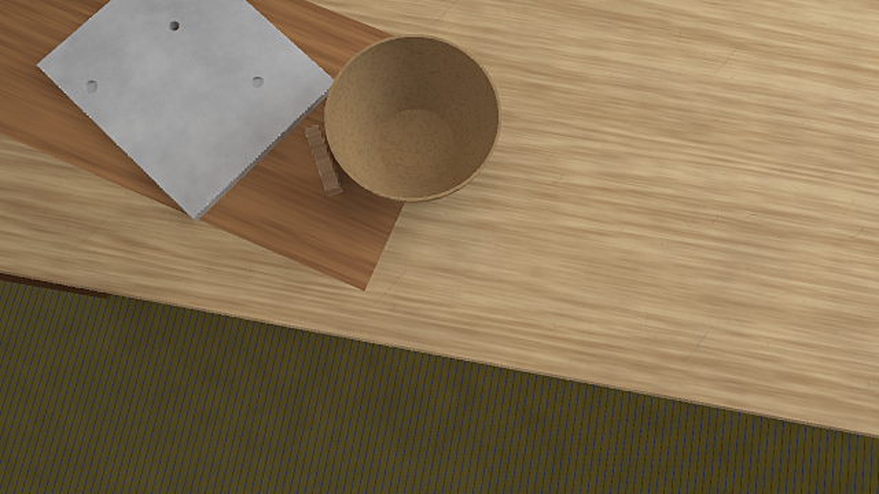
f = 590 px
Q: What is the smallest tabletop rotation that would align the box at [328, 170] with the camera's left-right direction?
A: 70 degrees
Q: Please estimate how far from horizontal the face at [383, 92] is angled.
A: 55 degrees
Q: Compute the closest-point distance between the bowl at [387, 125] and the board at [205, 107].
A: 0.041 metres
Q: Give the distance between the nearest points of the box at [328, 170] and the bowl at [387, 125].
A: 0.021 metres
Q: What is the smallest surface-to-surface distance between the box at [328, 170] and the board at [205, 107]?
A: 0.014 metres
